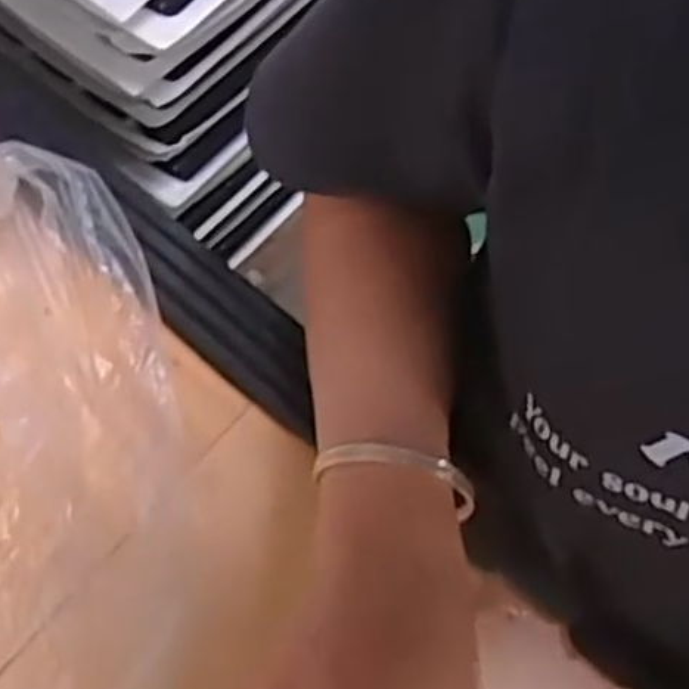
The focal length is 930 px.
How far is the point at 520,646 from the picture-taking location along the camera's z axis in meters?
0.44

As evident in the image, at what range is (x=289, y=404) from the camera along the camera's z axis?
1.518 feet

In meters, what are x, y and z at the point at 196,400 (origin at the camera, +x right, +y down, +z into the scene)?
(-0.074, 0.027, 0.464)

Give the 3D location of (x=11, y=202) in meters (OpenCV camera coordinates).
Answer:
(-0.170, -0.072, 0.455)

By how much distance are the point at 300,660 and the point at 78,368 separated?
0.741ft

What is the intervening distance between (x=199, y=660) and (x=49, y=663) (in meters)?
0.07

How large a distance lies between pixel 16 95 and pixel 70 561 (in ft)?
0.90

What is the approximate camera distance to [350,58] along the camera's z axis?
32.3cm

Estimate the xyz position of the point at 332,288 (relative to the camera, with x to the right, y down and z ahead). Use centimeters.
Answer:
(-0.6, -2.4, 39.3)

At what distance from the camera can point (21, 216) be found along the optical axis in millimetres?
460

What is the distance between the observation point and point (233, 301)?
471 millimetres

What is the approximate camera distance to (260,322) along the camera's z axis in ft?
1.54

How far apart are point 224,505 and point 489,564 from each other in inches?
4.89

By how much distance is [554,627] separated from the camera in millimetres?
445

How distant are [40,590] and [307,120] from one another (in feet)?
0.82

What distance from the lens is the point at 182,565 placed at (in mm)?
446

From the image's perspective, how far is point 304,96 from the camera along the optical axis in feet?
1.12

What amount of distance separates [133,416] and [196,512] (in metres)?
0.06
